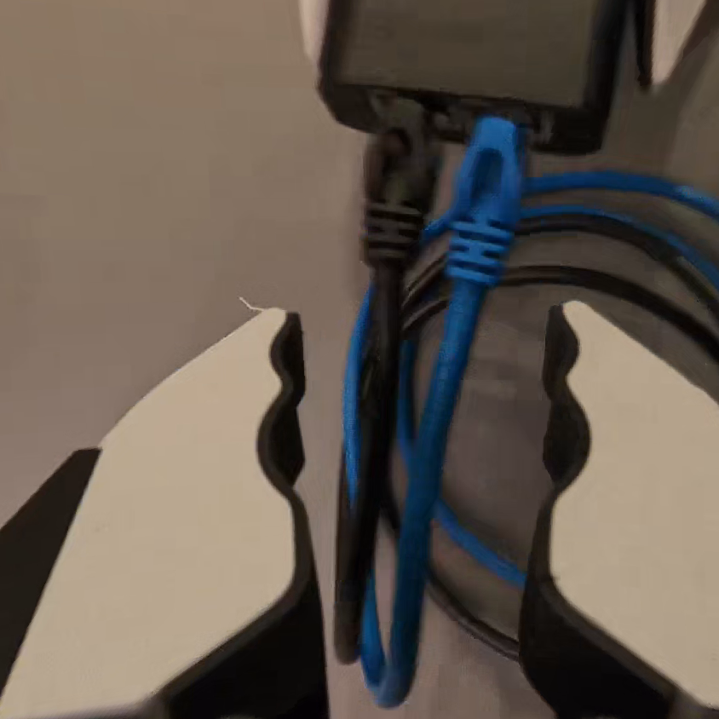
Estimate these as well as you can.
**If you measured from the camera, would the point at <188, 274> or the point at <382, 451> be closer?**
the point at <382, 451>

**Is the point at <457, 522> or the point at <418, 474> the nearer one?**
the point at <418, 474>

**Find the distance between the point at <278, 588> and the camera. (Unit: inches) No need to be exact.**
3 in

**The point at <20, 562> is how far from the camera, in inches? No need to be exact.**
3 in

**quick q: the point at <103, 103> under 30 in from the cam?**
yes

**Report the point-to-point distance between the point at <418, 474> and the point at <457, 522>. (Unit: inches) No need to be exact.**
5 in

